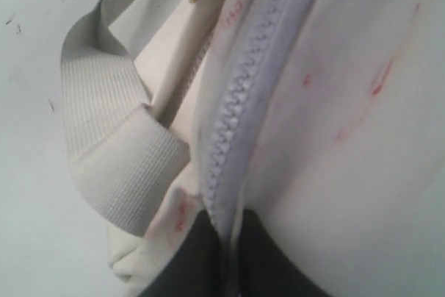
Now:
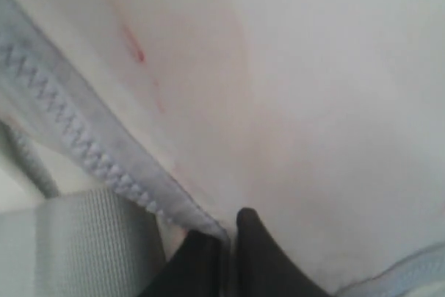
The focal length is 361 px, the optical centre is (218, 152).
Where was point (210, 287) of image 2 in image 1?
on the gripper
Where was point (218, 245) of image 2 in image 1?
on the gripper
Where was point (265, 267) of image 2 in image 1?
on the gripper
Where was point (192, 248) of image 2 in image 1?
on the gripper
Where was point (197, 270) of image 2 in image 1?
on the gripper
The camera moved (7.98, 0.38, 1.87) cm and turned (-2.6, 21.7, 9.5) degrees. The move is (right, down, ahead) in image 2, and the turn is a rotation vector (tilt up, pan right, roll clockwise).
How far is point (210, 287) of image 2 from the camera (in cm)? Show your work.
Match in image 1: it moves with the camera, so can't triangulate
Depth ≈ 7.5 cm
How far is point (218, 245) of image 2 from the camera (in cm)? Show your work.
Match in image 1: it moves with the camera, so can't triangulate
Depth ≈ 9.7 cm
